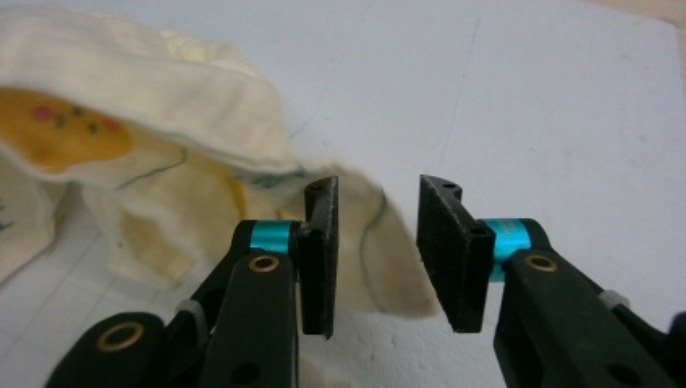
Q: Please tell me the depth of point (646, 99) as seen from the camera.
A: 20.4 cm
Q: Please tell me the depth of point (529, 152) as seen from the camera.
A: 18.4 cm
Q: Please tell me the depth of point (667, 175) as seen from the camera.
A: 17.9 cm
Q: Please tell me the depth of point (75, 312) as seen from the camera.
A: 14.0 cm
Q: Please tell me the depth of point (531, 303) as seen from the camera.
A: 6.1 cm
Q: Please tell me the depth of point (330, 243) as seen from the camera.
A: 8.2 cm
